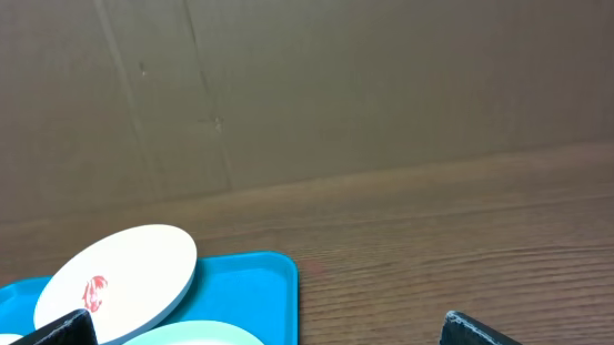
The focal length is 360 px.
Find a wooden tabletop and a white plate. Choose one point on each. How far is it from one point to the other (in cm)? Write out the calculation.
Wooden tabletop: at (469, 244), depth ≈ 38.3 cm
White plate: at (130, 272), depth ≈ 44.9 cm
Offset in the image plane ≈ 38.9 cm
Depth offset = 44.9 - 38.3 = 6.6 cm
Straight-line distance = √(offset in the image plane² + depth offset²) = √(38.9² + 6.6²) = 39.5 cm
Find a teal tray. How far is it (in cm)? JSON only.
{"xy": [273, 278], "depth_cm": 39.9}
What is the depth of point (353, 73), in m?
0.533
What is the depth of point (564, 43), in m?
0.474
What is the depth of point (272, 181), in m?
0.627
